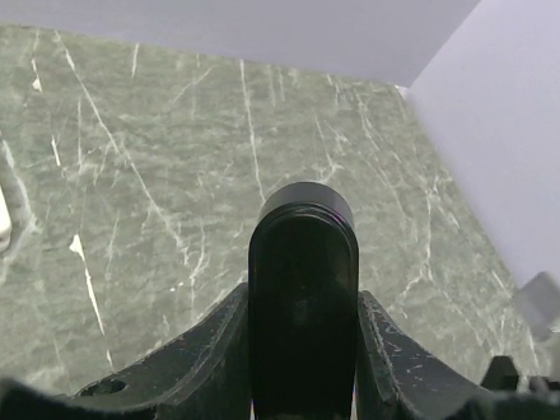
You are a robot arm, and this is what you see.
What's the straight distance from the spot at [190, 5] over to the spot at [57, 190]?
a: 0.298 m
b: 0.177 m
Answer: a
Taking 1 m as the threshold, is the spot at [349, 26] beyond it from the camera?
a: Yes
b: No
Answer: b
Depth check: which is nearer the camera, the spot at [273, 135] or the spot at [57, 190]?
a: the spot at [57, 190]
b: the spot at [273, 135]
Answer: a
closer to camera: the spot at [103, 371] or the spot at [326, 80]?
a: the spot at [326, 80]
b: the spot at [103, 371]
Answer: b
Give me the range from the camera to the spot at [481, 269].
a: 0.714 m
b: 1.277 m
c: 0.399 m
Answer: a
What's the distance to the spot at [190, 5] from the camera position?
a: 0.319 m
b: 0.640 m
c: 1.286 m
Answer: b
